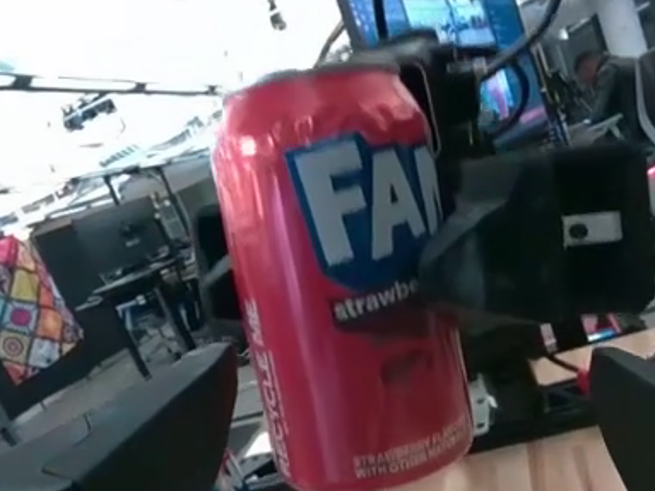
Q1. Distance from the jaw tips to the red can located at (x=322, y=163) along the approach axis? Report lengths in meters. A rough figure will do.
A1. 0.04 m

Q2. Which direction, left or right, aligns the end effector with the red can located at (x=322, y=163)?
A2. left

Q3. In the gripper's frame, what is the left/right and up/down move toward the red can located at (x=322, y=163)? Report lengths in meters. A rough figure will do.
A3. 0.02 m to the left / 0.03 m up

